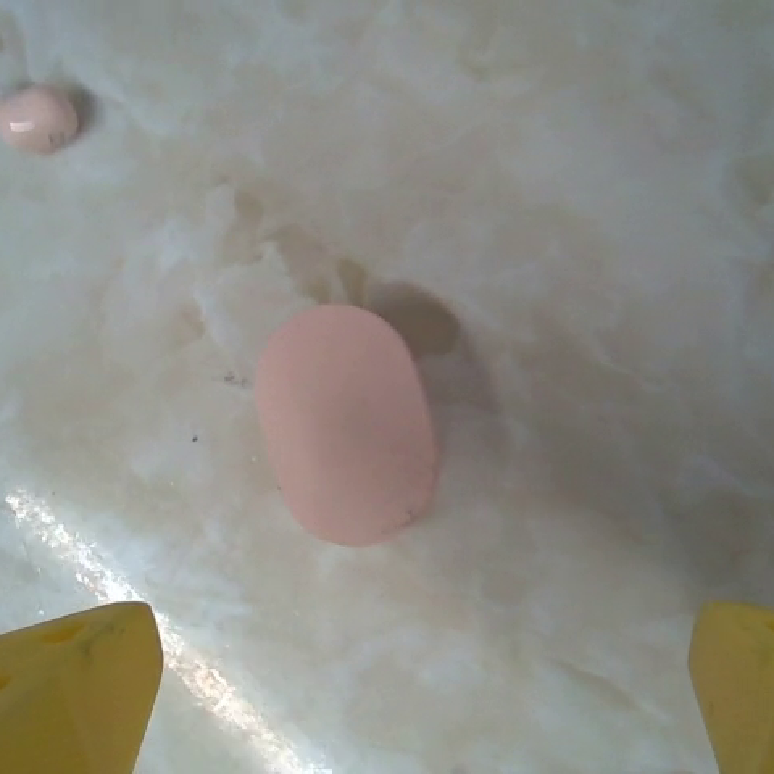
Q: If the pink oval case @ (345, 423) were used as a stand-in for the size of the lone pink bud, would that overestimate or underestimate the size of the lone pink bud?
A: Overestimate
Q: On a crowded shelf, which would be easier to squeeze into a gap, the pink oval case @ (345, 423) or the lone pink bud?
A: The lone pink bud
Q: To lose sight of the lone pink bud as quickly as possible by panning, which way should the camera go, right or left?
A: Right
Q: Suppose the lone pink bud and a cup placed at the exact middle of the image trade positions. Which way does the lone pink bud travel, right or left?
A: Right
